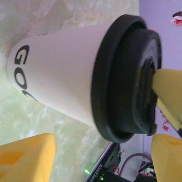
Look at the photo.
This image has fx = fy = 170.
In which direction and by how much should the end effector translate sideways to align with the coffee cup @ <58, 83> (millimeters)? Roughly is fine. Left: 29 mm.
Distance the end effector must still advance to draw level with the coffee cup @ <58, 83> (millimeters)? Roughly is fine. 25 mm.
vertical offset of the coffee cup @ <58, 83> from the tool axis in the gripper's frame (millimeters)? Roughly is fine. Up: 16 mm.
